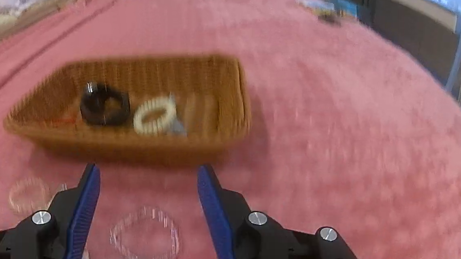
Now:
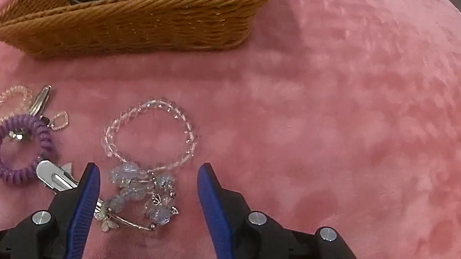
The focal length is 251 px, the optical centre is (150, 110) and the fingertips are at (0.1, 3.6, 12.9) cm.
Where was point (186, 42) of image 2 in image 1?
[176, 163]
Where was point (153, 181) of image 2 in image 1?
out of view
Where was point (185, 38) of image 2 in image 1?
[175, 161]
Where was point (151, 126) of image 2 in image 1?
[147, 229]
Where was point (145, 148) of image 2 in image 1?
[143, 245]
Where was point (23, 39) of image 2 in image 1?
[40, 140]
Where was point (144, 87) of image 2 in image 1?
[141, 197]
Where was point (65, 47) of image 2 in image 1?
[75, 150]
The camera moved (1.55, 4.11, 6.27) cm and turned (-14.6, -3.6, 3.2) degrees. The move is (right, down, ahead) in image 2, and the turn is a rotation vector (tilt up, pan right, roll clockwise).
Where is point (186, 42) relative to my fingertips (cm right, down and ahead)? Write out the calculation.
Same point in image 1: (176, 163)
Lens distortion: small
Without the rotation = (176, 163) rotated by (14.6, 3.6, -3.2) degrees = (193, 97)
Shift in y = 97 - 42 = 55 px
Pixels from centre = 97 - 110 = -13 px
Depth = (focal length * move down - pixels from centre * move ahead) / shift = (251 * 4.11 - (-13) * 6.27) / 55 = (1031.61 - (-81.51)) / 55 = 1113.12 / 55 = 20.2 cm
Right of the camera: about 3.0 cm
Down from the camera: about -5.7 cm
Offset = (right, down, depth) - fingertips = (3.0, -5.7, 20.2) - (0.1, 3.6, 12.9) = (2.9, -9.3, 7.3) cm
Would the fingertips close on that exact spot? no
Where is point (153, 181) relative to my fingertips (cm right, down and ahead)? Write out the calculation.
Same point in image 1: out of view, so can't triangulate
Estimated depth: about 13.2 cm
Right of the camera = (x - centre x) * depth / focal length = (153 - 150) * 13.2 / 251 = 0.2 cm
Down from the camera = (y - centre y) * depth / focal length = (181 - 110) * 13.2 / 251 = 3.7 cm
Offset = (right, down, depth) - fingertips = (0.2, 3.7, 13.2) - (0.1, 3.6, 12.9) = (0.1, 0.1, 0.3) cm
Would the fingertips close on that exact spot? yes
